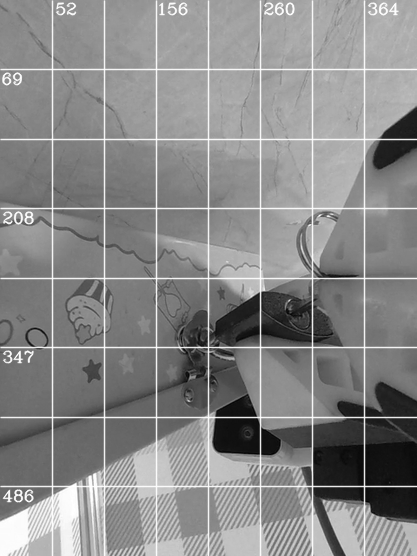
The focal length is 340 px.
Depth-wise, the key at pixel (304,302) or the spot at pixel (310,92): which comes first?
key at pixel (304,302)
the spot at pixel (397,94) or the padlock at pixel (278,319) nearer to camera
padlock at pixel (278,319)
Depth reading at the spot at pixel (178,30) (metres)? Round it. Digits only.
0.11
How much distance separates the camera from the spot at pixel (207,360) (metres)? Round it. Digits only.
0.14
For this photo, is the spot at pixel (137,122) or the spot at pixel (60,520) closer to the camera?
spot at pixel (137,122)
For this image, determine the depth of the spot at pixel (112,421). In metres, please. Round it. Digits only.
0.11
